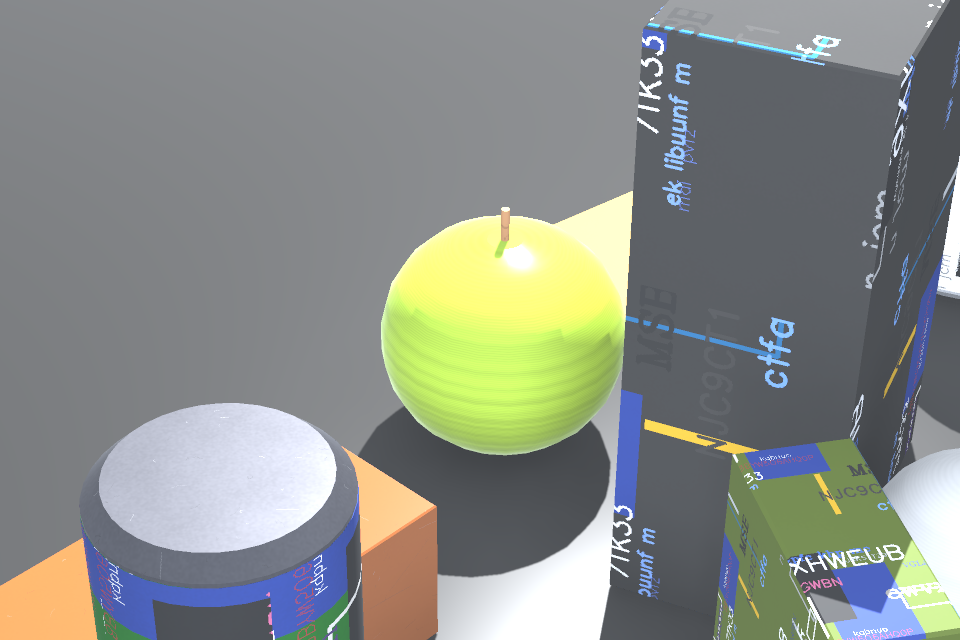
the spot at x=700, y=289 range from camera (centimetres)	47.8
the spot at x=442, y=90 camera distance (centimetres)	78.4
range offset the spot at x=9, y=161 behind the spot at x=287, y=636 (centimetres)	37.0
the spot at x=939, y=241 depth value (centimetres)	54.6
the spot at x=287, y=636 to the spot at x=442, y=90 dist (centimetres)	44.6
